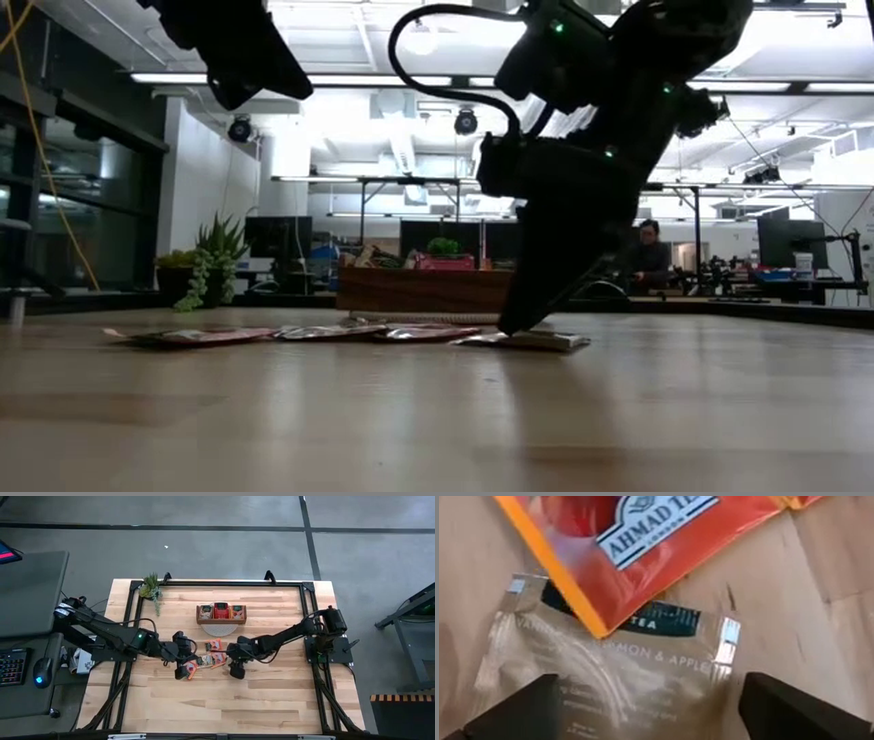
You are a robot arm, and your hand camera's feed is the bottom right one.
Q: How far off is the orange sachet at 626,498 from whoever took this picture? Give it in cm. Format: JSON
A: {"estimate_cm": 11.7}
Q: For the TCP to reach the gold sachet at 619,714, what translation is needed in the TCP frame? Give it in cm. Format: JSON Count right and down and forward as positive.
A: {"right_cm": -1.1, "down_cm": 0.6, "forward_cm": -0.3}
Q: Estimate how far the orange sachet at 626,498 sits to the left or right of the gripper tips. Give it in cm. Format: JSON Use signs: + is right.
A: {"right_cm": -0.9}
